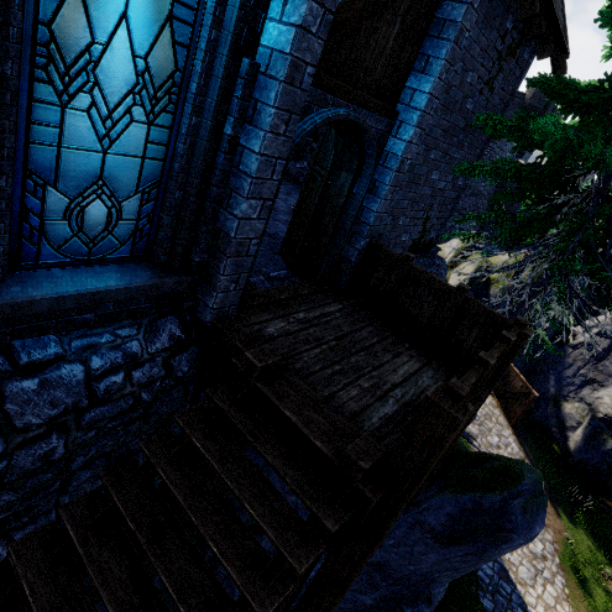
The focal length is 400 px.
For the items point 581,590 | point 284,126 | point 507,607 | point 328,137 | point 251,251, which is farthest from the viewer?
point 581,590

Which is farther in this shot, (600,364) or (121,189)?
(600,364)

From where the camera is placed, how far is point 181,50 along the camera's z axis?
10.8ft

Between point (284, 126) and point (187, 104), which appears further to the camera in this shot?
point (284, 126)

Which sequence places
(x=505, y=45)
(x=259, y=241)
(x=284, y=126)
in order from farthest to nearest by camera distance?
(x=505, y=45), (x=259, y=241), (x=284, y=126)

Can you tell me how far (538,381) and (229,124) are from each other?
966 inches

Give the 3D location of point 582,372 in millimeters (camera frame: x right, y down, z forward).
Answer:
(14586, 3426, 21042)

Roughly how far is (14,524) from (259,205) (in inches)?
157

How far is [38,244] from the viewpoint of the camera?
3433mm

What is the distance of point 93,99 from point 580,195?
26.5 feet

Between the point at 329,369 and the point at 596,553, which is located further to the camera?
the point at 596,553

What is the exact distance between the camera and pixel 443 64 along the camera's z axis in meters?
5.48

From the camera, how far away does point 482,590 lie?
12579 millimetres

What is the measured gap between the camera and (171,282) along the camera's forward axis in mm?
4474

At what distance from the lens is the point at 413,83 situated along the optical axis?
18.9 feet

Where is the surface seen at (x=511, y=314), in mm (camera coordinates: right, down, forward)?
(4150, 144, 7993)

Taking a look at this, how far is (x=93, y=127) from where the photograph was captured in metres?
3.18

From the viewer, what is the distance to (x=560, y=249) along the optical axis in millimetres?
6910

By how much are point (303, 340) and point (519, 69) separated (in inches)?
331

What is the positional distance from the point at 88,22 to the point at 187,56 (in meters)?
0.84

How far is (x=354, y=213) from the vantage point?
6466mm

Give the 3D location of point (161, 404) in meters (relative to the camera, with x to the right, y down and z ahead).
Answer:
(-1.75, 1.18, 4.94)

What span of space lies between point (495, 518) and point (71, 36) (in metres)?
8.76
